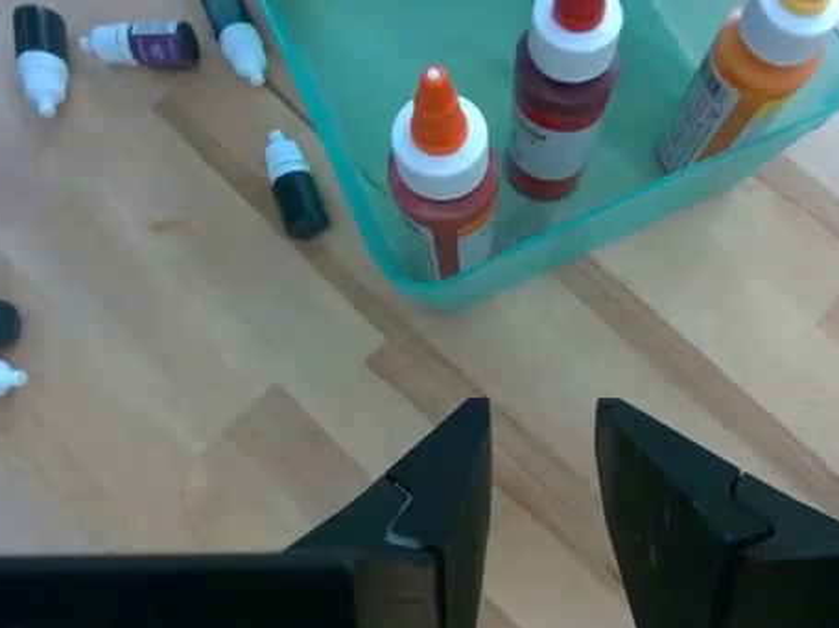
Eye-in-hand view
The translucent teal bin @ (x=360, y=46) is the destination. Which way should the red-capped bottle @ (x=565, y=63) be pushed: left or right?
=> left
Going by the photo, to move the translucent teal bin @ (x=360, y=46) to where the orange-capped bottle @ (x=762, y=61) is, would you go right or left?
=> right
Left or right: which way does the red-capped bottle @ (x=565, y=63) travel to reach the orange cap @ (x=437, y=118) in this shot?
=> left
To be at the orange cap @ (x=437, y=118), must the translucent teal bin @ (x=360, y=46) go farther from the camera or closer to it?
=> closer
